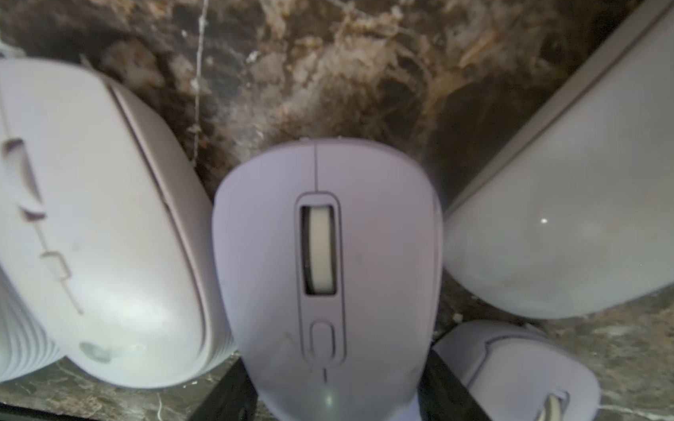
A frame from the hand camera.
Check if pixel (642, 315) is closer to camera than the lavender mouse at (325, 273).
No.
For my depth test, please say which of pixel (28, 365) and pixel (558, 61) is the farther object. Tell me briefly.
Pixel (28, 365).
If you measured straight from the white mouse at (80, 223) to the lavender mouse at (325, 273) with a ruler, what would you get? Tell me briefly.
It's about 5.9 cm.
